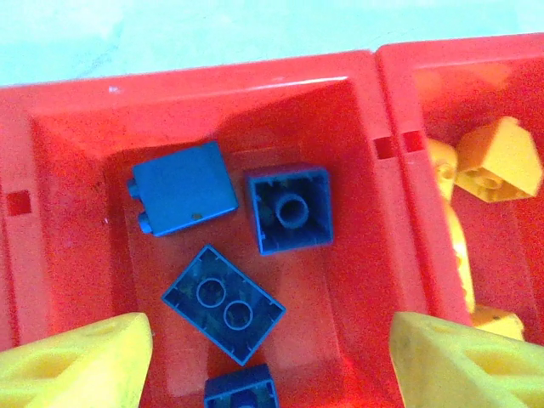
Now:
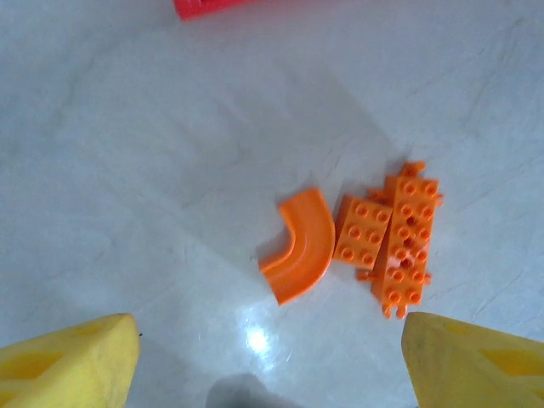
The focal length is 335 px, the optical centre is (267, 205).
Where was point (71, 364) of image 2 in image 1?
on the gripper
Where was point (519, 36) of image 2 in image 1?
out of view
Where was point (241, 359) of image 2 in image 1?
out of view
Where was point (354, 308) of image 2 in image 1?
out of view
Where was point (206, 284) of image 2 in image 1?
out of view
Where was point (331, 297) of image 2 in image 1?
out of view
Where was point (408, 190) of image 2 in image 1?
out of view
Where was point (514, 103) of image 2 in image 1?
out of view
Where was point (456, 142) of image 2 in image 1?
out of view
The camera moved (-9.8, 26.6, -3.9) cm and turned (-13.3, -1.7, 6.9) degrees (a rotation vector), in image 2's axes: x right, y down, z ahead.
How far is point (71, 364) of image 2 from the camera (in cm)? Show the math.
Same point in image 1: it moves with the camera, so can't triangulate
Depth: about 6.4 cm
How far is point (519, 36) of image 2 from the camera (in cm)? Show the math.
Same point in image 1: out of view, so can't triangulate
Depth: about 25.0 cm
